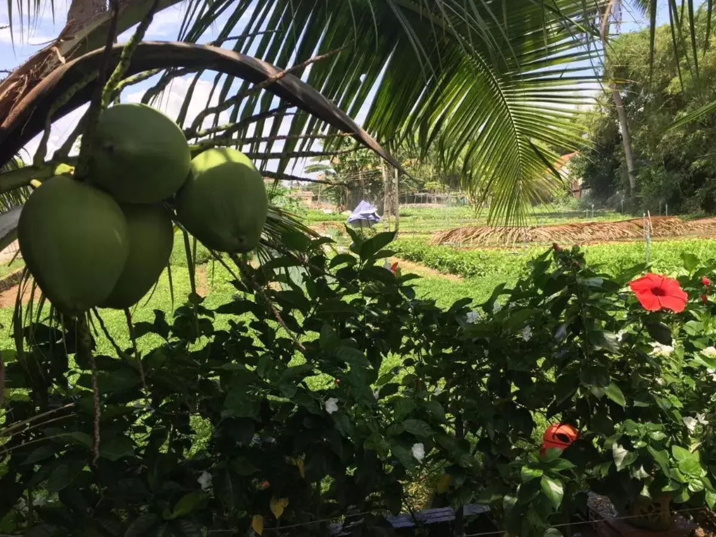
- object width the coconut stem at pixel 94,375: 0.01 m
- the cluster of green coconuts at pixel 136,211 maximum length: 0.39 m
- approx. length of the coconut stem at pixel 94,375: 0.26 m
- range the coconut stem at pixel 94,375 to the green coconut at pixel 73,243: 0.22 m
